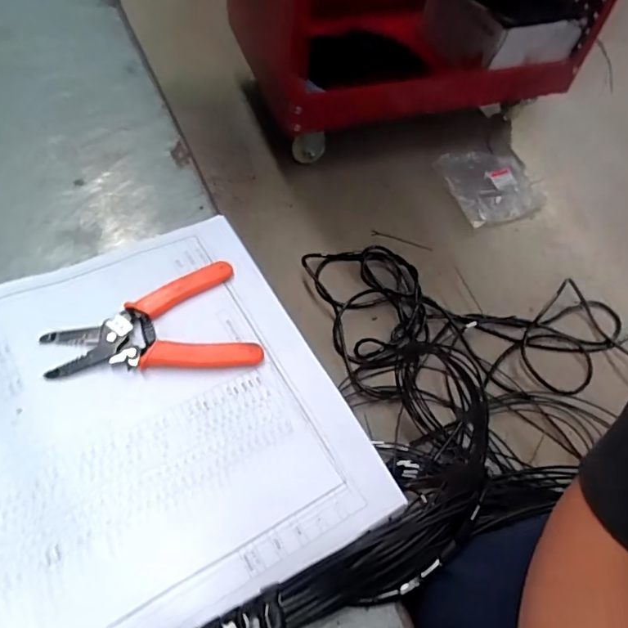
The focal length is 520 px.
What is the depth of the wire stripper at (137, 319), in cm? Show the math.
Opposite edges: (43, 374), (264, 356)
Physical span ≈ 17.1 cm
Span in pixels = sqrt((264 - 43)^2 + (374 - 356)^2) = 222 px
Depth = focal length * physical span / span in pixels = 520 * 17.1 / 222 = 40.1 cm
